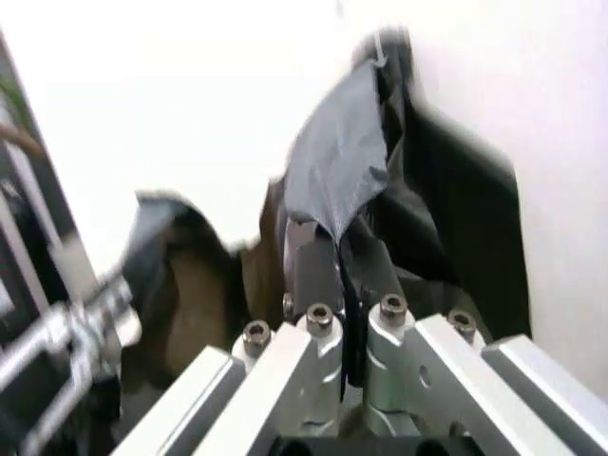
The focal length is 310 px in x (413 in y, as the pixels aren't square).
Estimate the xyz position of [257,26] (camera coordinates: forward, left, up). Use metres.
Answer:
(0.487, 0.069, 0.243)

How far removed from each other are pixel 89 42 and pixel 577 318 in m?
0.914

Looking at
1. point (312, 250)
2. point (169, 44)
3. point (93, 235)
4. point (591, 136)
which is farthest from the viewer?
point (93, 235)

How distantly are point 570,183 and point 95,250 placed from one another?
36.94 inches

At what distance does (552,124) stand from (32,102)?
38.52 inches

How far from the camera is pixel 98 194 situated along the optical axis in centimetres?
69.8

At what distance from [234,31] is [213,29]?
3.9 centimetres

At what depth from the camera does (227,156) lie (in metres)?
0.566

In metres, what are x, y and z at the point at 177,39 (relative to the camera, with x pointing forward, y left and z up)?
(0.536, 0.217, 0.251)

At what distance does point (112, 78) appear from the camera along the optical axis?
60.0cm

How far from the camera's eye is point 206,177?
0.592 metres

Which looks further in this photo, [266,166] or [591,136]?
[266,166]

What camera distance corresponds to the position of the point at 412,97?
1.400ft

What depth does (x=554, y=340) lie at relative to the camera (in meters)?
0.474

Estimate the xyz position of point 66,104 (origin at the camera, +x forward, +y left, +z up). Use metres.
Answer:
(0.655, 0.506, 0.202)

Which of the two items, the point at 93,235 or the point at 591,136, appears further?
the point at 93,235

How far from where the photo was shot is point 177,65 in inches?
21.63

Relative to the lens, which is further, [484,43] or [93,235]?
[93,235]

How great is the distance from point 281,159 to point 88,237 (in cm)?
53.9

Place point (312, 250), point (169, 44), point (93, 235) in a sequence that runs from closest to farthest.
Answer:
point (312, 250)
point (169, 44)
point (93, 235)

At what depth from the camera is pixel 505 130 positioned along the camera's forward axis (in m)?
0.420

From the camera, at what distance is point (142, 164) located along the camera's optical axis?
63.4 centimetres

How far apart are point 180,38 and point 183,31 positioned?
10mm
